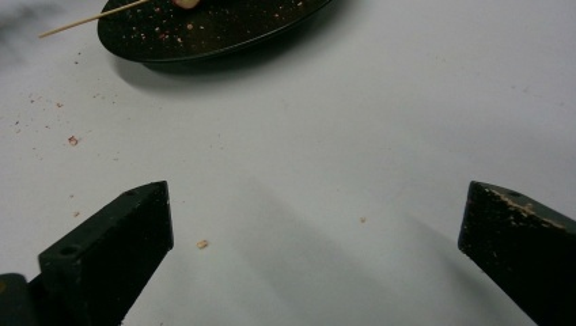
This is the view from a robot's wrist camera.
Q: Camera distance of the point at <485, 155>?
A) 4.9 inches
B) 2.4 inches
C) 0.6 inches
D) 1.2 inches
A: A)
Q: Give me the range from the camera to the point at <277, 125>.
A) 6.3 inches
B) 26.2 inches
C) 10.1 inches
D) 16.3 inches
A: A)
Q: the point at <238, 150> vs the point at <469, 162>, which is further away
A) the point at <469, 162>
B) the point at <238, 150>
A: B)
